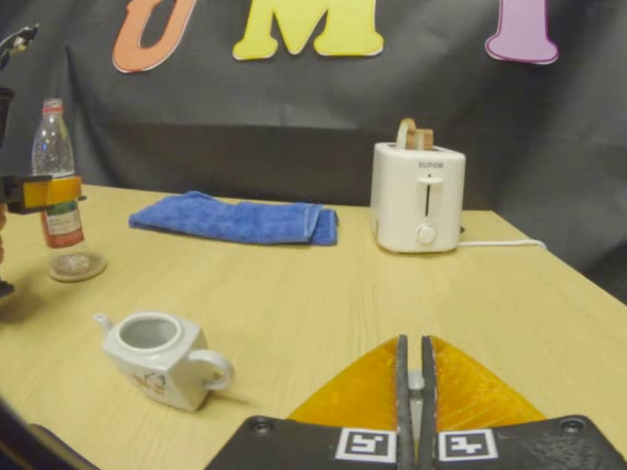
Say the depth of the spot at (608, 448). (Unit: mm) The camera is 44 mm from the spot at (608, 448).
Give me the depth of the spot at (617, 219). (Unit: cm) The depth is 49.6 cm.
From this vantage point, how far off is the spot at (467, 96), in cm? Its depth is about 55.7 cm.
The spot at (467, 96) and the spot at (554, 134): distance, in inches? Straight line: 7.5 in.
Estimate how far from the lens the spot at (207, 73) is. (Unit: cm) It's roughly 68.0 cm from the lens.
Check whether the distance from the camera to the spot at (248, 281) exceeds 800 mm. nope
